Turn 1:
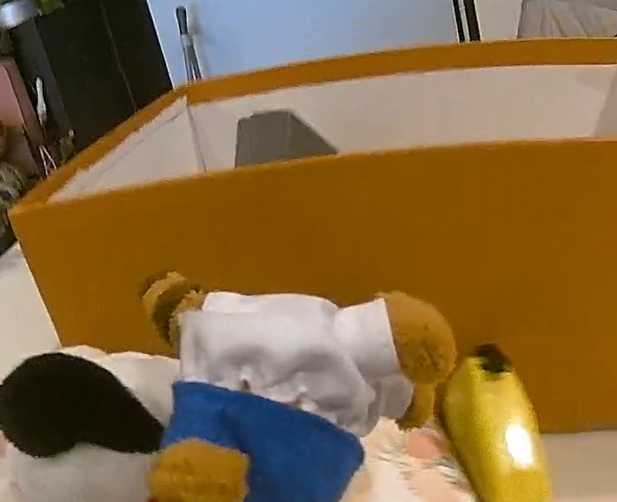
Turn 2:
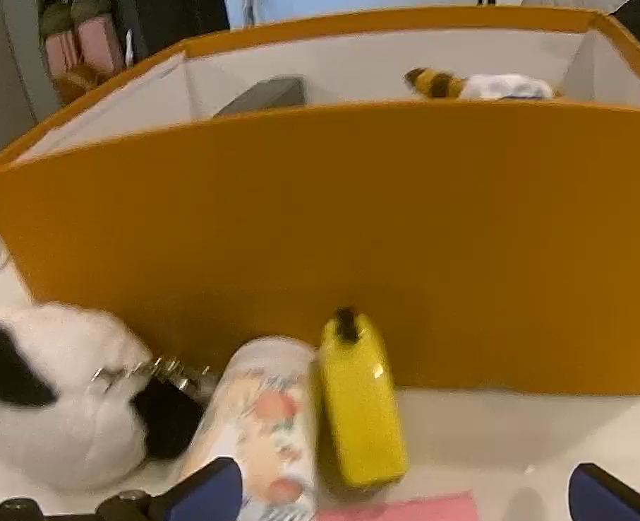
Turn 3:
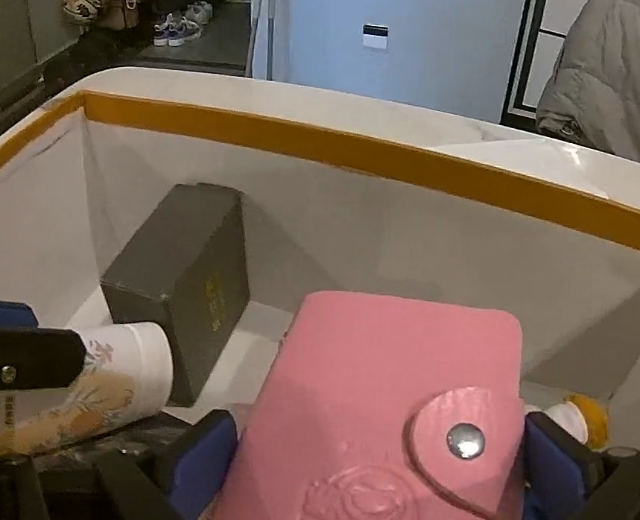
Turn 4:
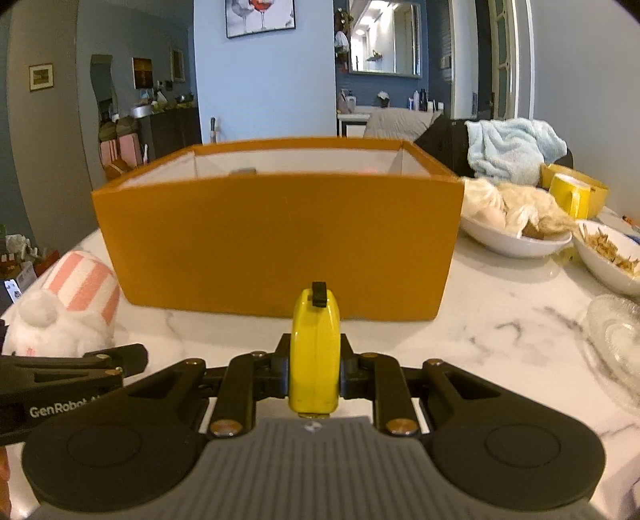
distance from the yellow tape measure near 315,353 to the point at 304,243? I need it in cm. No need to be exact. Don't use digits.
Twelve centimetres
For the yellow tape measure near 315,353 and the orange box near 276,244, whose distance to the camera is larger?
The orange box
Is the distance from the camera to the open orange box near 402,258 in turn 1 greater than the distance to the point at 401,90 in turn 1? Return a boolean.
False
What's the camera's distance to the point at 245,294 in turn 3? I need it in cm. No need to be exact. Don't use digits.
Thirty centimetres
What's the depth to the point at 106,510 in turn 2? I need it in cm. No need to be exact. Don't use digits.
Eight centimetres
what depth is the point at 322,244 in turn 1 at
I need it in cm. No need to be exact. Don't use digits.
Twenty-two centimetres
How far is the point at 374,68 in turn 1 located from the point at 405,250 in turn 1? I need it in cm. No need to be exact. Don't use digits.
Twenty-two centimetres
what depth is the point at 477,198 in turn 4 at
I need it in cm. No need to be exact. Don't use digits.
Thirty-two centimetres
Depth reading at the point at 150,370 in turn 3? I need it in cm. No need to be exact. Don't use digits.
Twenty-one centimetres
